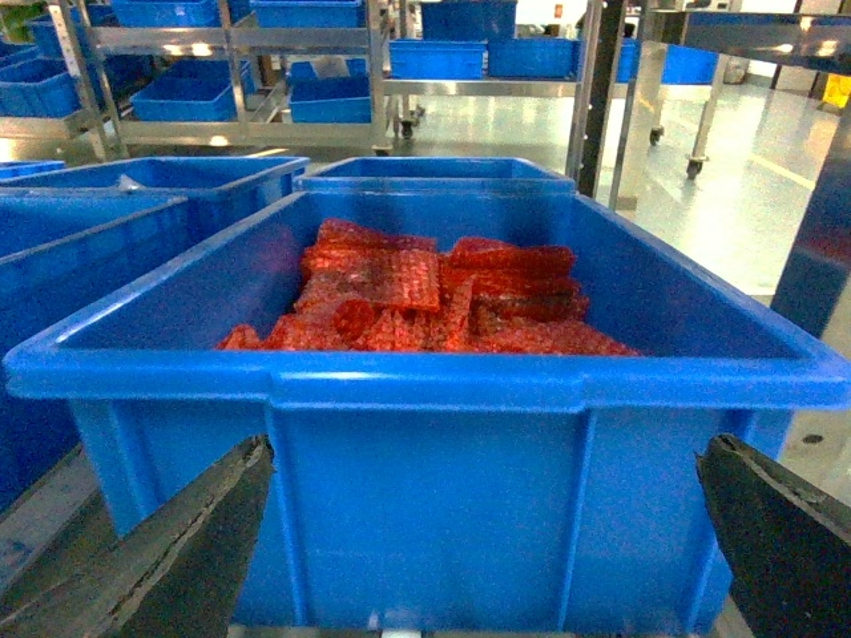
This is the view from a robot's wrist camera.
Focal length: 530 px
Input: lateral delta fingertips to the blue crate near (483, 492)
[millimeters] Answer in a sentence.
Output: My estimate is 11 millimeters right.
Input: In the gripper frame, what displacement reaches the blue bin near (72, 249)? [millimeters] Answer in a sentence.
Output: The hand-frame displacement from the fingertips to the blue bin near (72, 249) is 305 millimeters left, 85 millimeters down and 319 millimeters forward.
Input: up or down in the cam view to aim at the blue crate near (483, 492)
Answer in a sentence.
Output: It has to go down to point at the blue crate near (483, 492).
